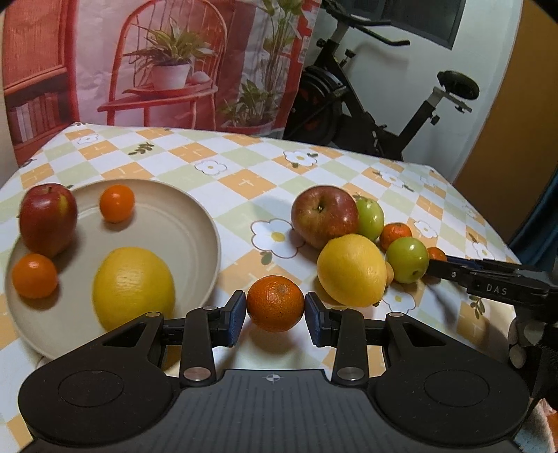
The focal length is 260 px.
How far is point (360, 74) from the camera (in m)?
1.27
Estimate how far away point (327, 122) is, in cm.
127.7
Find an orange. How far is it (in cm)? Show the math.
Pixel: (274, 299)
Edge pixels: (275, 275), (275, 332)
Apparent size = 332 - 275 = 57 px
True size ≈ 3.4 cm
Distance from the camera = focal length × true size / apparent size = 260 × 3.4 / 57 = 15.5 cm
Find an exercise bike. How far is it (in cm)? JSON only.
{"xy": [316, 120], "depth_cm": 130.7}
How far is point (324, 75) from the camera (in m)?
1.15
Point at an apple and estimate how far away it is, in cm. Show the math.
Pixel: (324, 213)
Edge pixels: (293, 228), (354, 200)
Apparent size = √((354 - 293)² + (228 - 200)²) = 67 px
True size ≈ 6.3 cm
Distance from the camera = focal length × true size / apparent size = 260 × 6.3 / 67 = 24.4 cm
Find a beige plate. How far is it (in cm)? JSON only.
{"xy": [169, 224], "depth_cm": 23.7}
